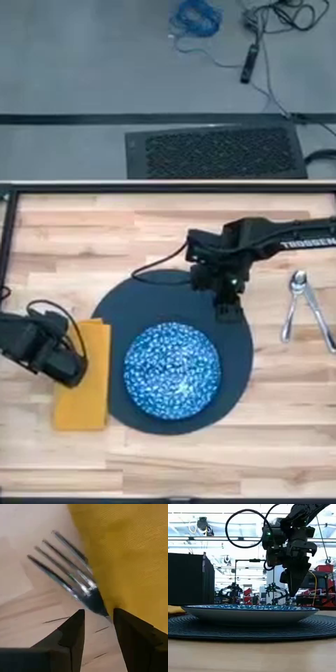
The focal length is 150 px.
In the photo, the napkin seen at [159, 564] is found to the right of the gripper.
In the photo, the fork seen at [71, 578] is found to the left of the gripper.
